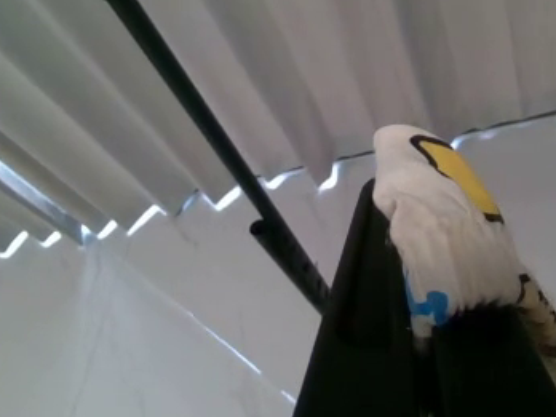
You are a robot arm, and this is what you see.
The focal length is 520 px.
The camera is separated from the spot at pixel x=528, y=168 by four feet.
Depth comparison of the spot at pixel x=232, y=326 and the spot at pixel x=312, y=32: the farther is the spot at pixel x=232, y=326.
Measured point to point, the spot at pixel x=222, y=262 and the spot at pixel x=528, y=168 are three feet apart.
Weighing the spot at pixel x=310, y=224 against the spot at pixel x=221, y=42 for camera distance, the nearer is the spot at pixel x=221, y=42.
